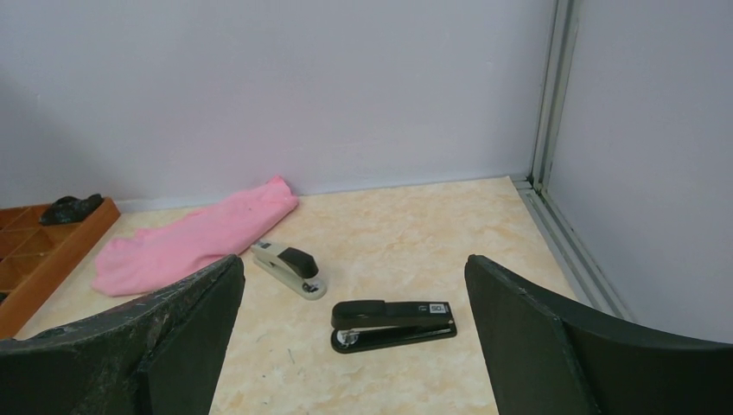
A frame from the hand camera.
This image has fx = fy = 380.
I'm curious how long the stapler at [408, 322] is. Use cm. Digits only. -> 14.2
